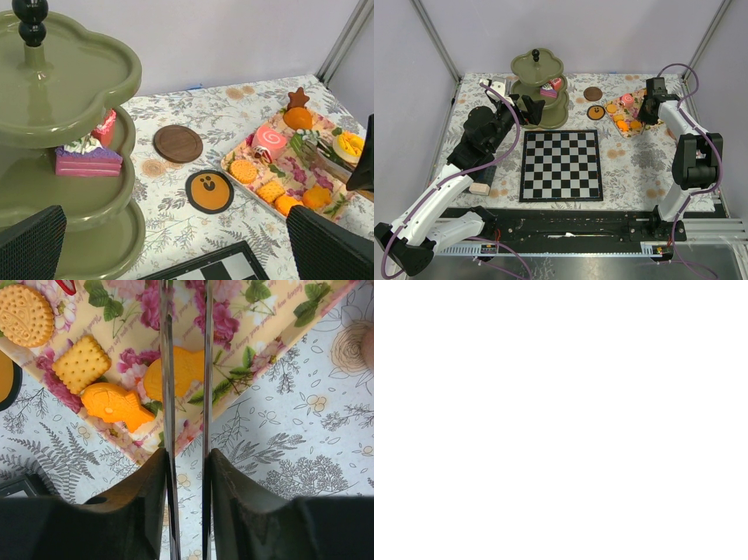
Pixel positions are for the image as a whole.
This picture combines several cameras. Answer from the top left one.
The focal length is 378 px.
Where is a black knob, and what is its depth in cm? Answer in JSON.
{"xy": [30, 14], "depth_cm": 31.5}
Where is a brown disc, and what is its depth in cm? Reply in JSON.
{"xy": [177, 143], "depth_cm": 67.8}
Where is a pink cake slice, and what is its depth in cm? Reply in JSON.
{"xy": [86, 158], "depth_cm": 41.0}
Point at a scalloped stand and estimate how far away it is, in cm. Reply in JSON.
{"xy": [28, 79], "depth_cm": 35.2}
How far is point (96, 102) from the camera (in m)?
0.335
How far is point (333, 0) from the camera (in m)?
0.787
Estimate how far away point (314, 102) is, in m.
0.865
